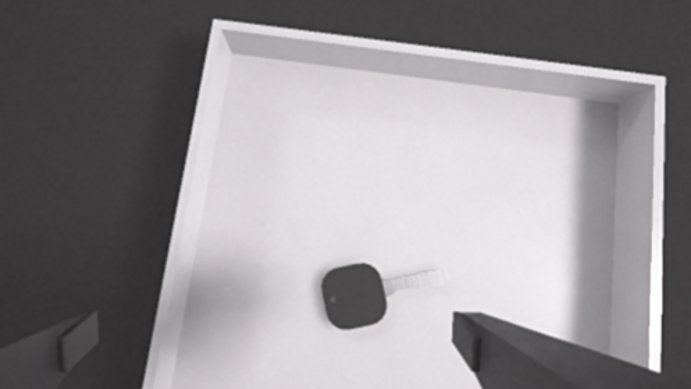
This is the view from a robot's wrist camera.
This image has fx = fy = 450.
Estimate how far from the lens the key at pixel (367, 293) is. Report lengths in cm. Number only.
18.9
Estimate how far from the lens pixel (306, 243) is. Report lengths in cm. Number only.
19.4
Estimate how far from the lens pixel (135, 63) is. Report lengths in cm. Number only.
20.4
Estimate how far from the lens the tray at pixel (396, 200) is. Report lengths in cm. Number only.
19.9
